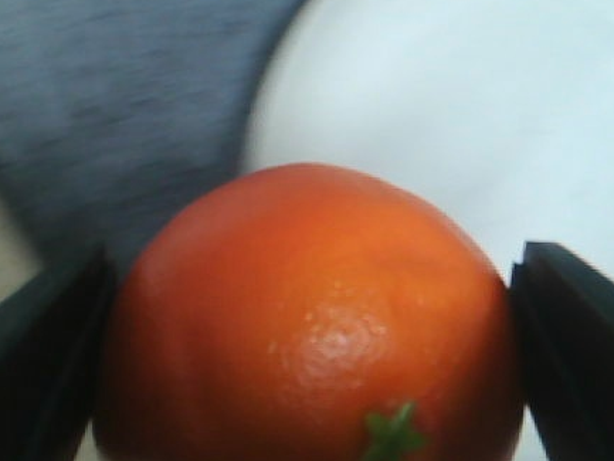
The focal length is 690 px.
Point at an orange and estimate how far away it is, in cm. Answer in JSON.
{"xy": [309, 345], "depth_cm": 8.6}
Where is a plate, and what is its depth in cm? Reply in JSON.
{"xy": [531, 60], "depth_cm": 24.6}
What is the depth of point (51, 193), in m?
0.197
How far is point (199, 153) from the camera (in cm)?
21.1
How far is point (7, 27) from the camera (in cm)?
20.5
